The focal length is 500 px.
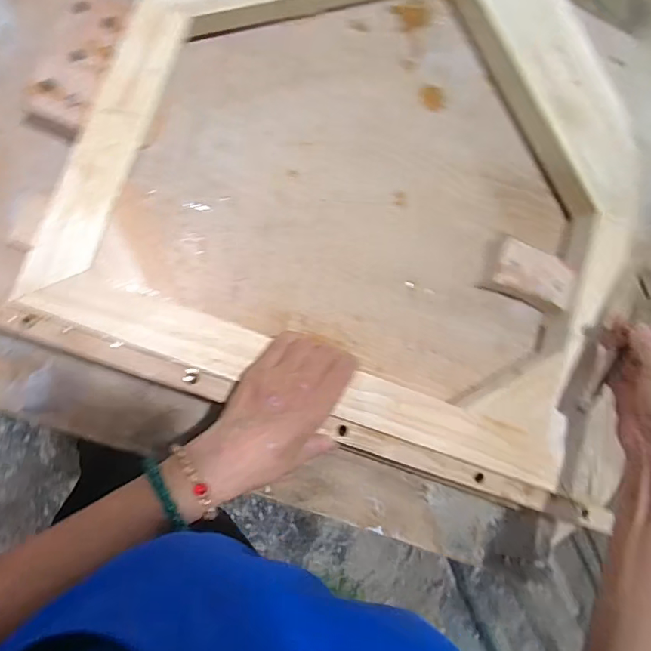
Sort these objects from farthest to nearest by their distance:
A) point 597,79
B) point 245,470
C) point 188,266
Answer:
point 597,79 > point 188,266 > point 245,470

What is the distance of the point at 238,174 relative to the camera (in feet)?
1.46

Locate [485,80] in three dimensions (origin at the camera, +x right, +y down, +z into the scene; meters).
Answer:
(0.161, -0.256, 0.538)

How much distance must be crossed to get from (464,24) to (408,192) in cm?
18.9

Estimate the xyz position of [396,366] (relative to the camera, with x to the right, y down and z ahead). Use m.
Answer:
(0.062, 0.037, 0.496)

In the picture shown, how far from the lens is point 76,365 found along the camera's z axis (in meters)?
0.41

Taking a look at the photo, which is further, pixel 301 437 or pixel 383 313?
pixel 383 313

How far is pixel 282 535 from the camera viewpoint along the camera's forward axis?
124.1cm

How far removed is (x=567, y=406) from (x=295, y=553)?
0.93m

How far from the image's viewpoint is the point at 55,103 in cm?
35.8

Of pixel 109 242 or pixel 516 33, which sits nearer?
pixel 109 242

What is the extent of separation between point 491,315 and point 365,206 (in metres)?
0.17

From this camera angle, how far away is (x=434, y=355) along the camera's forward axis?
0.51 meters

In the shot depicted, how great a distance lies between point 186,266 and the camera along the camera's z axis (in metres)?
0.42

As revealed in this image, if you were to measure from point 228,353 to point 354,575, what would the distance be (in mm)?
1104

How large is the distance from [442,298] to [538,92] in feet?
0.72

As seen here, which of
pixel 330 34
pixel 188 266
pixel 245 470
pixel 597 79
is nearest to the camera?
pixel 245 470

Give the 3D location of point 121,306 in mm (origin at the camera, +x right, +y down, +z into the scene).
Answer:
(-160, -16, 368)

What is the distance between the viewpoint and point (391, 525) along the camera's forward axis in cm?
51.1

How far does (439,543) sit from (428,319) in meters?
0.22

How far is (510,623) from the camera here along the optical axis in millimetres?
1440

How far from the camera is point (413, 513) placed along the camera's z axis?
20.45 inches

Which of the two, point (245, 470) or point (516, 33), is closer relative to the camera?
point (245, 470)
